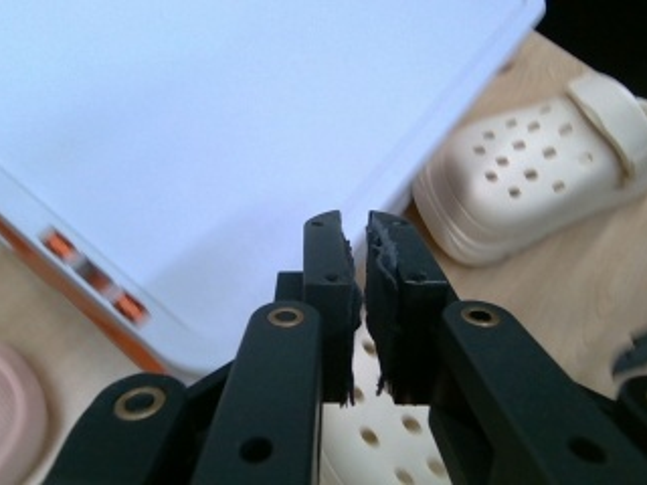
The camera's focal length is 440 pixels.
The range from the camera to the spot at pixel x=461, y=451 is 6.9 cm.
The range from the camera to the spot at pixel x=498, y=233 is 30.1 cm.
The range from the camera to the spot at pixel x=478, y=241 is 30.9 cm.
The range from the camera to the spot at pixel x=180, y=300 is 11.9 cm.
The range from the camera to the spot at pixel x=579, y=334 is 33.5 cm.
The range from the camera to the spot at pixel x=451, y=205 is 30.5 cm.
